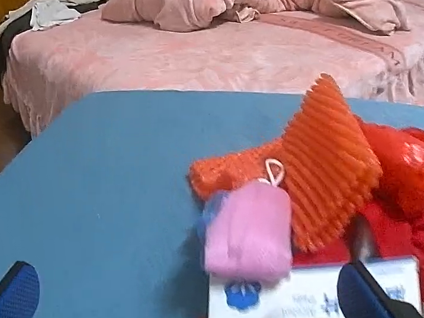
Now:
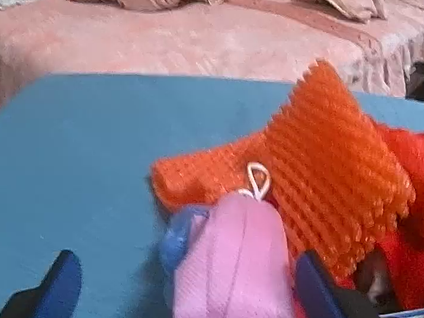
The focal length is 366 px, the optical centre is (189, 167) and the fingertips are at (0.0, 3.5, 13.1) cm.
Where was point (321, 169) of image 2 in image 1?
[318, 158]
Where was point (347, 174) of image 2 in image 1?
[336, 160]
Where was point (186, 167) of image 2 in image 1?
[219, 166]
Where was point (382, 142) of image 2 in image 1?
[362, 134]
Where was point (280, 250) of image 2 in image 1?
[284, 215]
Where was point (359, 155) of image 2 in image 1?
[344, 145]
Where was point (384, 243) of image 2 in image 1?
[367, 212]
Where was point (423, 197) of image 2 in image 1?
[396, 175]
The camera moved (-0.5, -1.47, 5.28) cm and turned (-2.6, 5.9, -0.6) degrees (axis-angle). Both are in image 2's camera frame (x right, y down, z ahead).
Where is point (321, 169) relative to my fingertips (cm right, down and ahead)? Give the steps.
In image 1: (318, 158)
Lens distortion: small
Corrected for the turn = (318, 158) rotated by (2.6, -5.9, 0.6) degrees = (277, 143)
Parallax in x = 277 - 321 = -44 px
Pixels from centre = 277 - 189 = 88 px
Depth = (focal length * move right - pixels from centre * move ahead) / parallax = (366 * (-0.5) - 88 * 5.28) / (-44) = (-183 - 464.64) / (-44) = -647.64 / (-44) = 14.7 cm
Right of the camera: about 5.6 cm
Down from the camera: about 0.1 cm
Offset = (right, down, depth) - fingertips = (5.6, 0.1, 14.7) - (0.0, 3.5, 13.1) = (5.6, -3.4, 1.6) cm
Between the fingers? no
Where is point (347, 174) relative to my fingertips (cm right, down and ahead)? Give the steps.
In image 1: (336, 160)
Lens distortion: significant, but it mostly cancels in the depth
Corrected for the turn = (336, 160) rotated by (2.6, -5.9, 0.6) degrees = (294, 145)
Parallax in x = 294 - 347 = -53 px
Pixels from centre = 294 - 189 = 105 px
Depth = (focal length * move right - pixels from centre * move ahead) / parallax = (366 * (-0.5) - 105 * 5.28) / (-53) = (-183 - 554.4) / (-53) = -737.4 / (-53) = 13.9 cm
Right of the camera: about 6.5 cm
Down from the camera: about 0.3 cm
Offset = (right, down, depth) - fingertips = (6.5, 0.3, 13.9) - (0.0, 3.5, 13.1) = (6.5, -3.2, 0.8) cm
Between the fingers? no
